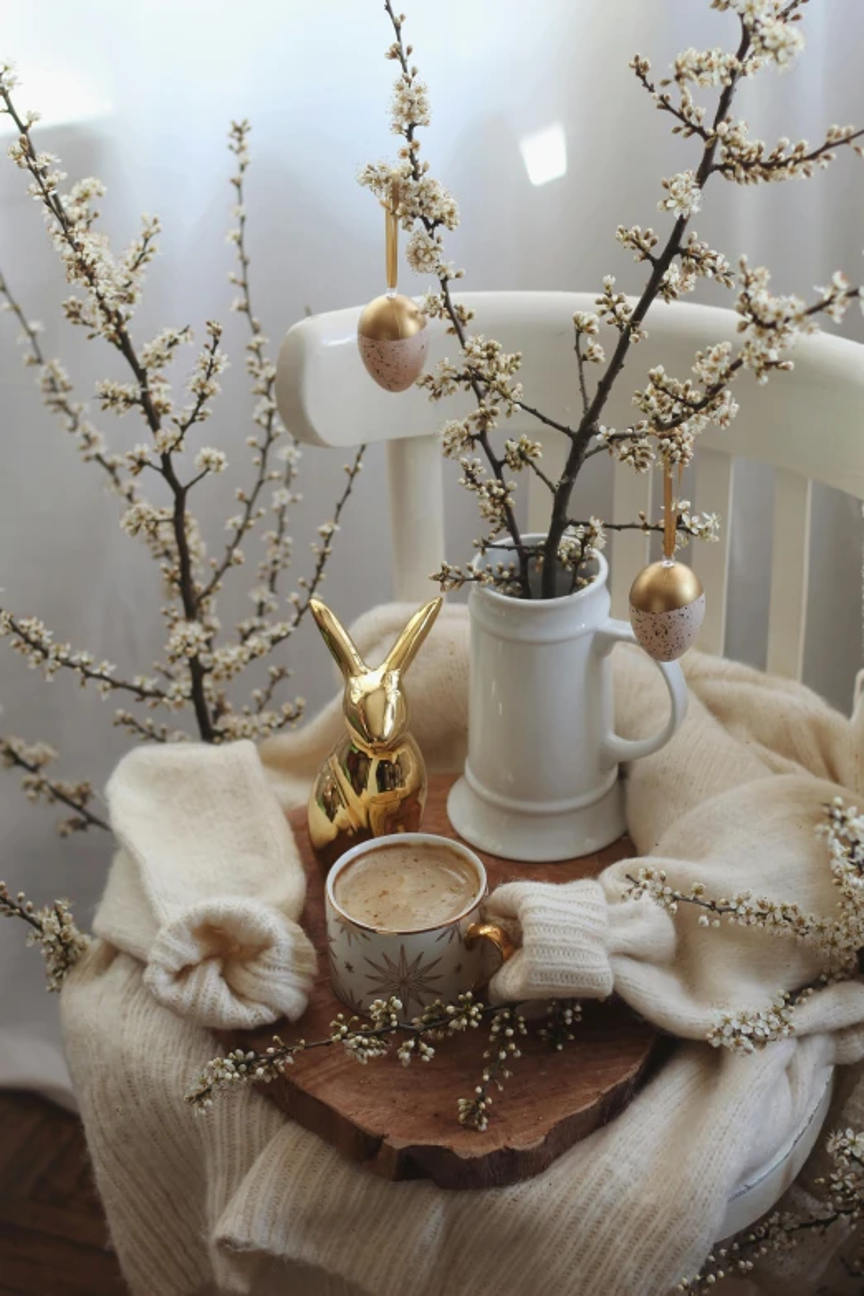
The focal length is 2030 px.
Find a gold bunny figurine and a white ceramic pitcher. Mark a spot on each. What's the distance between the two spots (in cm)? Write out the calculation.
Gold bunny figurine: at (371, 744), depth ≈ 116.1 cm
White ceramic pitcher: at (547, 725), depth ≈ 118.1 cm
Difference in the image plane ≈ 10.2 cm
Depth difference = 118.1 − 116.1 = 2.0 cm
Total distance = √(difference in the image plane² + depth difference²) = √(10.2² + 2.0²) = 10.4 cm
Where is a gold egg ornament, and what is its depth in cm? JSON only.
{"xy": [393, 321], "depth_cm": 107.6}
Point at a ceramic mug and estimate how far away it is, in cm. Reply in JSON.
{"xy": [416, 947], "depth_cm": 109.2}
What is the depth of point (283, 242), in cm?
157.5
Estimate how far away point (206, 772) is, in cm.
128.7
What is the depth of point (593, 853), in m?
1.236
